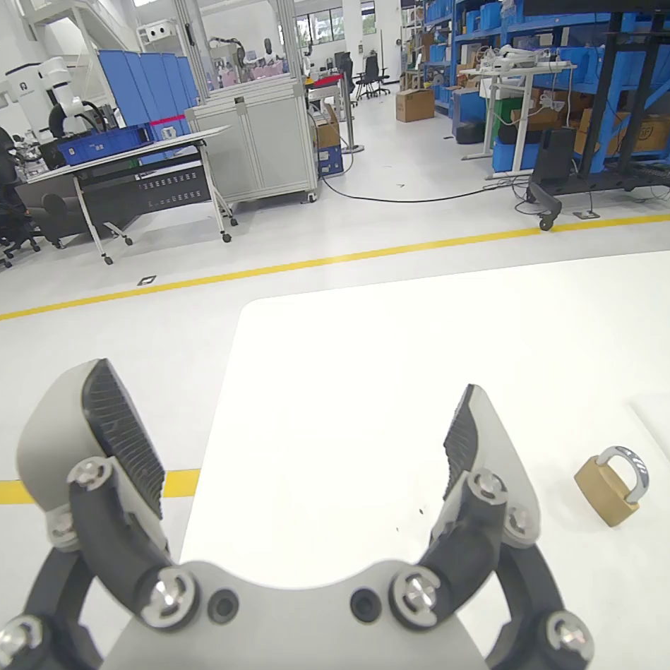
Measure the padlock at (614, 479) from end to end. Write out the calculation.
Physical span ≈ 4.4 cm
Endpoints: (597, 455), (636, 510)
Span in pixels = √((636 - 597)² + (510 - 455)²) = 67 px
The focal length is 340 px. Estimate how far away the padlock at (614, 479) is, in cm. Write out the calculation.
Distance from the camera = focal length × physical span / span in pixels = 340 × 4.4 / 67 = 22.3 cm
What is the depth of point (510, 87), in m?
2.456
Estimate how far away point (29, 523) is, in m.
1.110
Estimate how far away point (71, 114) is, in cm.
258.9
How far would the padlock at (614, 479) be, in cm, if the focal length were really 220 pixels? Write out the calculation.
Distance from the camera = focal length × physical span / span in pixels = 220 × 4.4 / 67 = 14.4 cm
